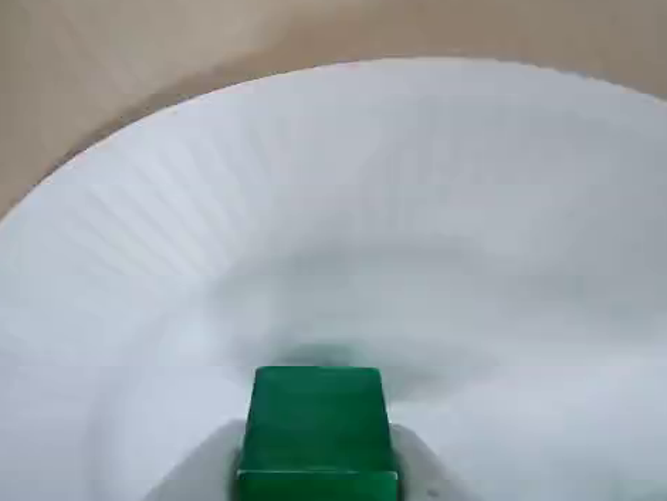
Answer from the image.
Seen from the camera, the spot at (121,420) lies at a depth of 100 mm.
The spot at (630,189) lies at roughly 80 mm from the camera.
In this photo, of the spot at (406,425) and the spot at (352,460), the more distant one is the spot at (406,425).
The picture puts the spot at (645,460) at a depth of 107 mm.
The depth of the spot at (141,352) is 93 mm.
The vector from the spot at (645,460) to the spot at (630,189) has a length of 59 mm.
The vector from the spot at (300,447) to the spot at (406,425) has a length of 30 mm.
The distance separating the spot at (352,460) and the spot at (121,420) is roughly 53 mm.
